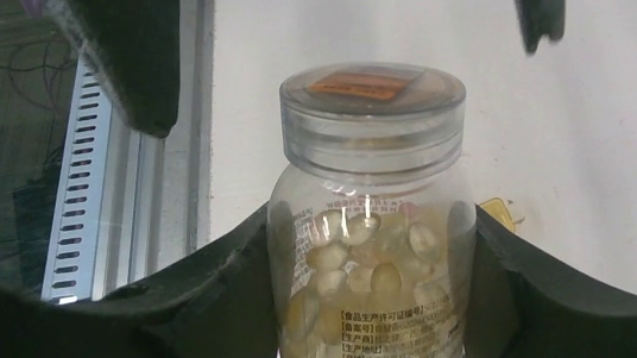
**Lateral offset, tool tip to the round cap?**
0.1 inches to the left.

